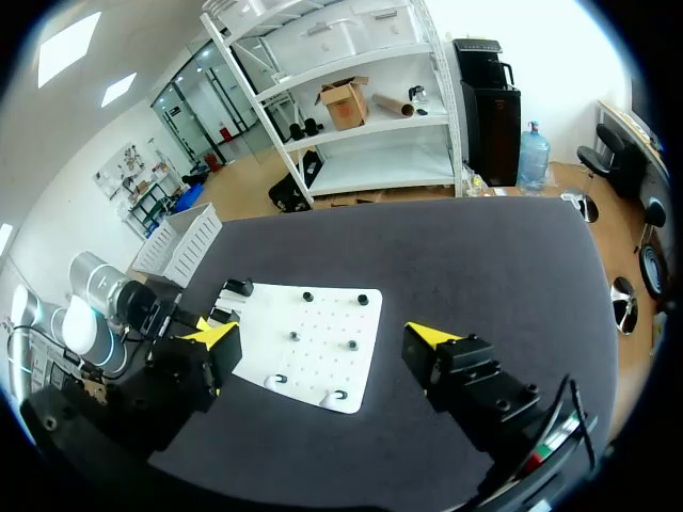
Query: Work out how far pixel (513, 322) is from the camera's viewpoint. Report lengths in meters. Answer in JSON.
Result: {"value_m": 0.186}
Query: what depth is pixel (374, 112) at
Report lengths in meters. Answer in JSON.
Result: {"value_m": 1.253}
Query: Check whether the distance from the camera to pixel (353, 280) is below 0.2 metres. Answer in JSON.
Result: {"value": false}
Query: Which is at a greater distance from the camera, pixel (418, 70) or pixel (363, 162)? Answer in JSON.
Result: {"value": "pixel (363, 162)"}
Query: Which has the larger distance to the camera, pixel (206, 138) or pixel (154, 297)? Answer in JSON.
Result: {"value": "pixel (206, 138)"}
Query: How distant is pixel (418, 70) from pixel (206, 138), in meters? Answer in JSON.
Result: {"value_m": 4.165}
